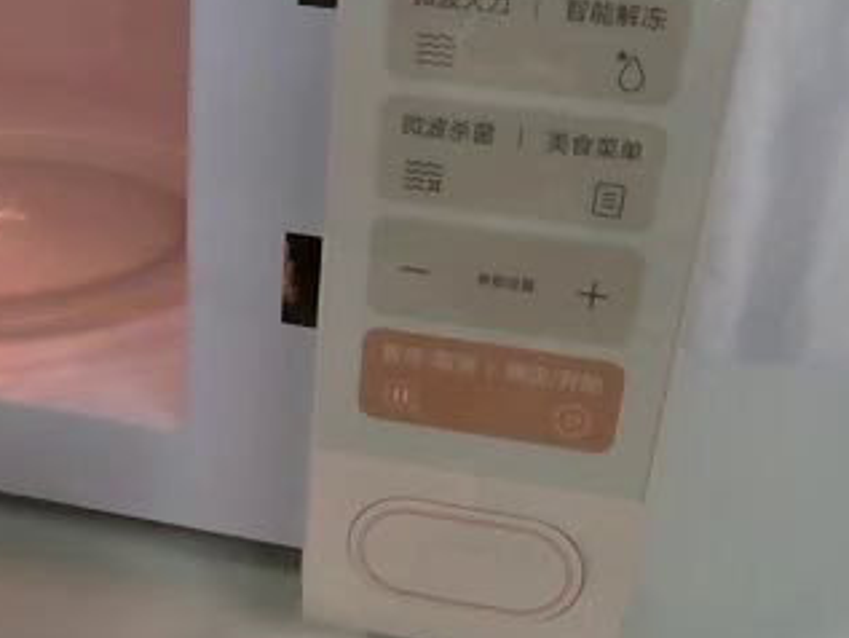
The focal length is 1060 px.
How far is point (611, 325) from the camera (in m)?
0.229
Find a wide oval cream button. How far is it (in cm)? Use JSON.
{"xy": [440, 553], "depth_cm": 26.0}
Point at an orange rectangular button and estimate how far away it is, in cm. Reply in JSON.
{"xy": [536, 398], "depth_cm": 23.9}
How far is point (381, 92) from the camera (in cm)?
22.0
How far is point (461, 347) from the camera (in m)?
0.238
